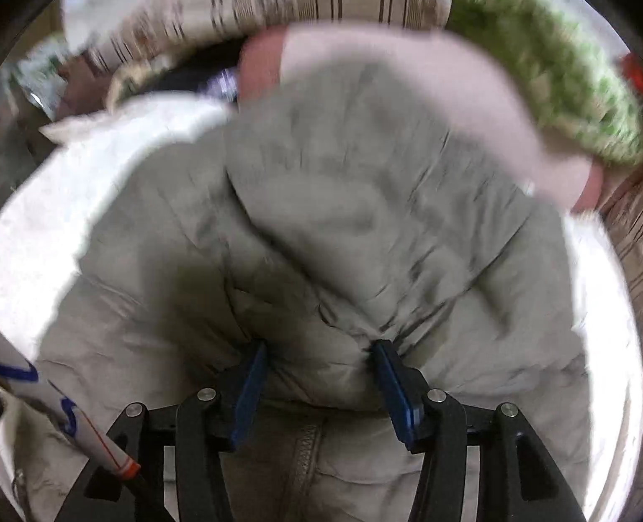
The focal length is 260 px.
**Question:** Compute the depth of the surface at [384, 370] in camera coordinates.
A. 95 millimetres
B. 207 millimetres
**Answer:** A

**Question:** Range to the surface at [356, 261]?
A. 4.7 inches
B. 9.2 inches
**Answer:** A

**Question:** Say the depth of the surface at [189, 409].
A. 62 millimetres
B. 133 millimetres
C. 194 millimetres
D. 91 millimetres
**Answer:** A

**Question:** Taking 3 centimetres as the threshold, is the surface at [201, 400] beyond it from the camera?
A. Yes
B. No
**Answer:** A

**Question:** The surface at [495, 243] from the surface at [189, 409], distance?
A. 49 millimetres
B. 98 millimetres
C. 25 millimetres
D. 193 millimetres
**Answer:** D

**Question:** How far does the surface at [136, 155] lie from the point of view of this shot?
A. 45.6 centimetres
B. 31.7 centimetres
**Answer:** B

